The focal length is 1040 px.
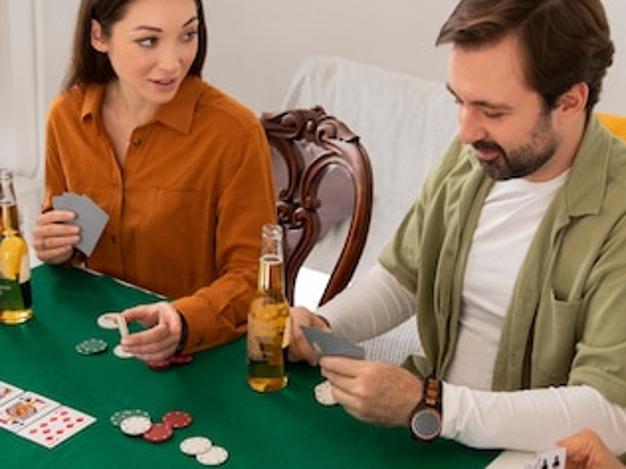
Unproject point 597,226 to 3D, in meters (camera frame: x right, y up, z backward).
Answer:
(0.43, 0.01, -1.56)

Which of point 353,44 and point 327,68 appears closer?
point 327,68

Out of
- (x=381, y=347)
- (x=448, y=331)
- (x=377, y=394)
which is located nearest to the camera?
(x=377, y=394)

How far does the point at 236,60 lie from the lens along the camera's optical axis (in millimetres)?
4221

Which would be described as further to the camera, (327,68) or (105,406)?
(327,68)

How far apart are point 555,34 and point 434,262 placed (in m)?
0.49

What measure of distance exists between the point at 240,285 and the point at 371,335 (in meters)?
0.26

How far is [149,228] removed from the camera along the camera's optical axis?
6.48 ft

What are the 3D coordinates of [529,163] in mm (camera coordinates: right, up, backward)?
(337, 111, -1609)

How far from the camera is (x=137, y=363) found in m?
1.62

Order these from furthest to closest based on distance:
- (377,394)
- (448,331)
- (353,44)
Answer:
1. (353,44)
2. (448,331)
3. (377,394)

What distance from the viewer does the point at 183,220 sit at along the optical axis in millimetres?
1975

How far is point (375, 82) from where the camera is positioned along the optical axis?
294cm

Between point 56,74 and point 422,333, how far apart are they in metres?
2.86

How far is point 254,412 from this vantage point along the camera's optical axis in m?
1.50

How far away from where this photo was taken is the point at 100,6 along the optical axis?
1.90 metres

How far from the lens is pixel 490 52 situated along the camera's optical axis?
1.57 m

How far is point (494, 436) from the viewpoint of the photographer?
1419 mm

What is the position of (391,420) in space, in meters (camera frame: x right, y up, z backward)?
(0.11, -0.26, -1.44)

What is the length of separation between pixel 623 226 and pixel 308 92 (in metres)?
1.65

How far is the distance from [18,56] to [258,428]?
121 inches

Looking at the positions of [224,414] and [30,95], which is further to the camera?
[30,95]

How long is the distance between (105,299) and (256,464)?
1.86 ft
